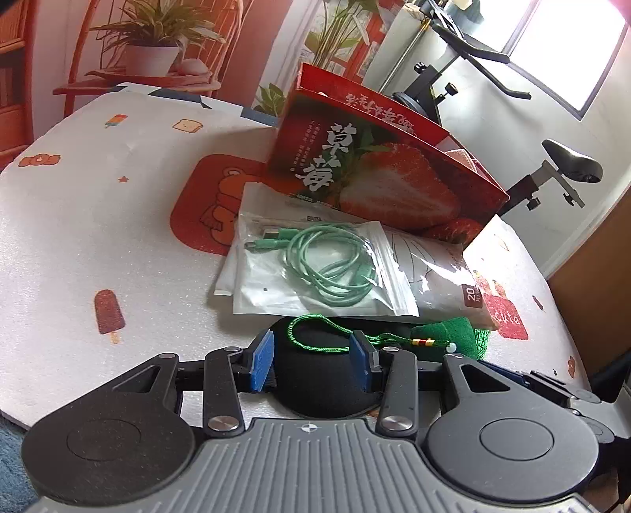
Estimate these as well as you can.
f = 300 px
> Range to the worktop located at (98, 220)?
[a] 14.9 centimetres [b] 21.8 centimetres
b
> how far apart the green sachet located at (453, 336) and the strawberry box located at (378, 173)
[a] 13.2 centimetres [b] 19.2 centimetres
b
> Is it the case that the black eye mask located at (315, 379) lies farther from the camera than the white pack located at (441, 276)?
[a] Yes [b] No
b
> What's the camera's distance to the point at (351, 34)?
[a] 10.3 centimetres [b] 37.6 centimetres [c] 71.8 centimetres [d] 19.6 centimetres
c
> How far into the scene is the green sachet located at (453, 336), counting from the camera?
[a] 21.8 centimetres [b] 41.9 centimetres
a
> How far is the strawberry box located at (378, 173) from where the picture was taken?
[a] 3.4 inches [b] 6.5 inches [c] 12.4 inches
c
